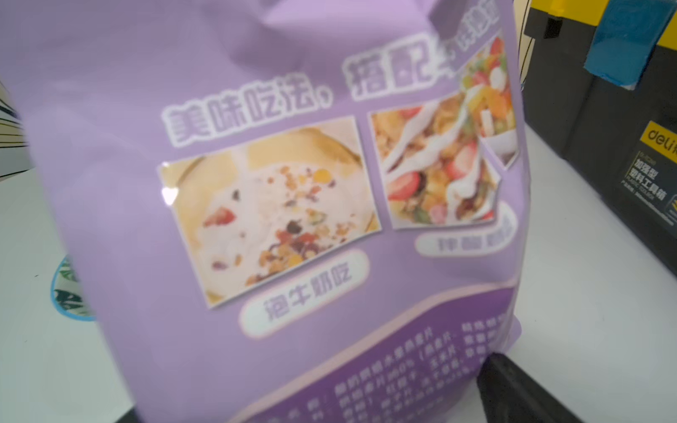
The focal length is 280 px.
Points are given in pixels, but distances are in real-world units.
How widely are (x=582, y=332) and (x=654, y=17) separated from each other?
0.711 ft

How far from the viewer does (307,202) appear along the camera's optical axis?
0.199 ft

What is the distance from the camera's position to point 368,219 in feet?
0.212

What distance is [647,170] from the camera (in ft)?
0.721

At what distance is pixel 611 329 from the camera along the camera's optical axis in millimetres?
186

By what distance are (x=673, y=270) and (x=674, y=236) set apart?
0.082 ft

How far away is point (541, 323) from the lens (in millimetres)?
194

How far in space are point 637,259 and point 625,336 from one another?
0.253 ft

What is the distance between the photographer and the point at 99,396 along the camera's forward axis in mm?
192

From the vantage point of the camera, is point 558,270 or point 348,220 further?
point 558,270

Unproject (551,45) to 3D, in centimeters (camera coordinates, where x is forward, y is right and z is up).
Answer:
(31.8, 24.8, 17.9)

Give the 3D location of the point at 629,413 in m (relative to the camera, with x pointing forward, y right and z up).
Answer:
(0.153, 0.160, -0.104)

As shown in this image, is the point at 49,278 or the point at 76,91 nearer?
the point at 76,91

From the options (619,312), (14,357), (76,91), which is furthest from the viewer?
(14,357)

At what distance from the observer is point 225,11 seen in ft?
0.174

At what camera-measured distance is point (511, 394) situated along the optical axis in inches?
3.10

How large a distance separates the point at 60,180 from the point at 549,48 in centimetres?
43.6

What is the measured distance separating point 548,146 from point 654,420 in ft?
0.951

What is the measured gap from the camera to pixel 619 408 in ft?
0.510

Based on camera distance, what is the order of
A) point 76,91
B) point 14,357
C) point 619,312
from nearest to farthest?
1. point 76,91
2. point 619,312
3. point 14,357

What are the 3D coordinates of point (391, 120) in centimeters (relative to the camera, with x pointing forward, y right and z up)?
(6.2, 1.2, 1.9)

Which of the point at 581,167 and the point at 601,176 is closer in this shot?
the point at 601,176

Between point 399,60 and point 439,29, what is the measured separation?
0.041 ft
